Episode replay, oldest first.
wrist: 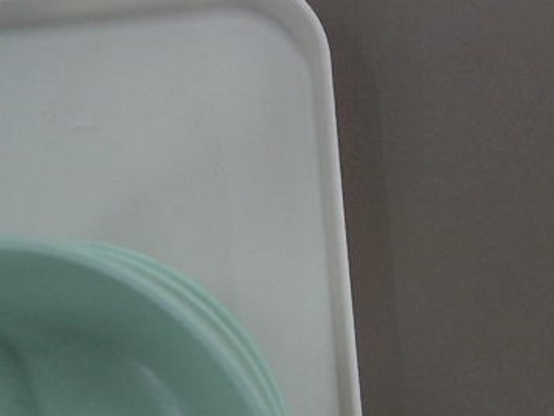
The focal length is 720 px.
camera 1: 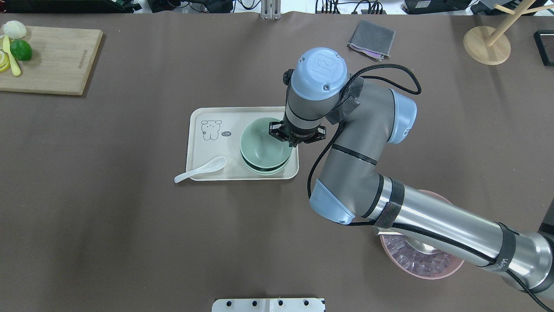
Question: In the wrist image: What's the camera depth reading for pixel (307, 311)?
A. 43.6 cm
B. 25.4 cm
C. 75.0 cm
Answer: B

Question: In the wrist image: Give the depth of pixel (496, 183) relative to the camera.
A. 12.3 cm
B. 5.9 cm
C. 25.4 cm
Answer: C

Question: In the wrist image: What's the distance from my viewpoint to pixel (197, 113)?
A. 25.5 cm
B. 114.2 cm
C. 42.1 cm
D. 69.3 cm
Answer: A

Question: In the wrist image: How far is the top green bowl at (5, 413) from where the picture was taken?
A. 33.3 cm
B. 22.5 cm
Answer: B

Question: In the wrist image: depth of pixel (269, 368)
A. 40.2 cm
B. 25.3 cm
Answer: B

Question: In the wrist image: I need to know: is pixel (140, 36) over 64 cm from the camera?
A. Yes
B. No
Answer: B

